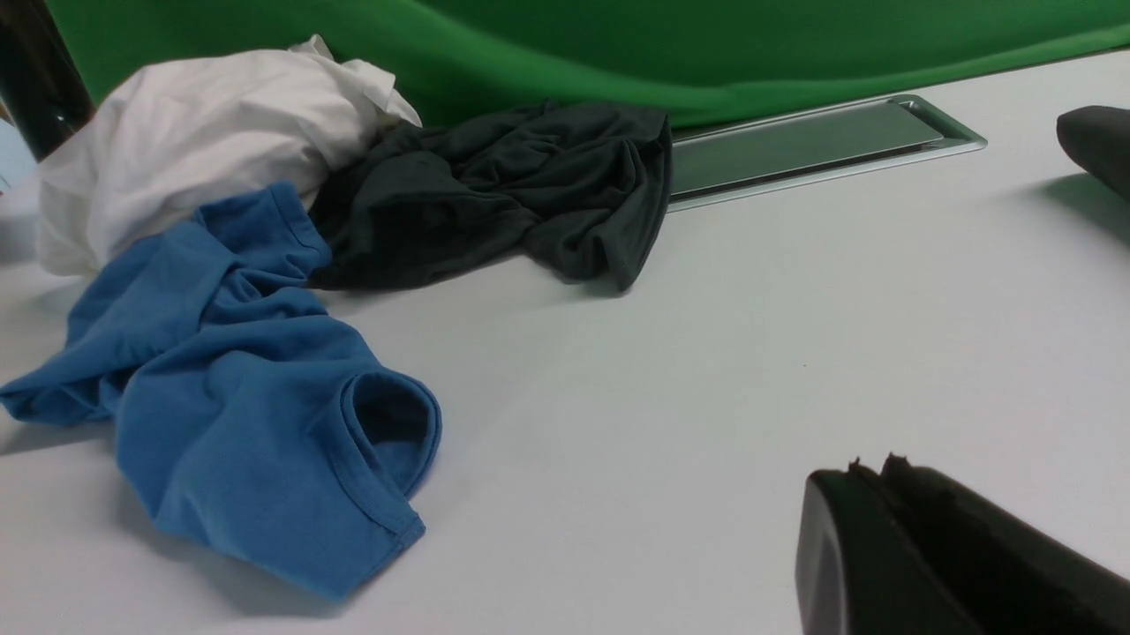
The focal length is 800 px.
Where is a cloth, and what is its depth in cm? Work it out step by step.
Location: (543, 177)
Edges: (319, 194), (668, 196)
Apparent size = sqrt((668 - 319)**2 + (196 - 194)**2) = 349 px
Physical size ~ 23.6 cm
Depth = focal length * physical size / apparent size = 800 * 23.6 / 349 = 54.1 cm
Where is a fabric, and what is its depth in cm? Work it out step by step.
Location: (217, 126)
Edges: (38, 197), (393, 77)
Apparent size = sqrt((393 - 38)**2 + (197 - 77)**2) = 375 px
Physical size ~ 25.6 cm
Depth = focal length * physical size / apparent size = 800 * 25.6 / 375 = 54.6 cm
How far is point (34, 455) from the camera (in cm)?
45.2
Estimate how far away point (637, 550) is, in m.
0.319
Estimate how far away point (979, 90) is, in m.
0.624
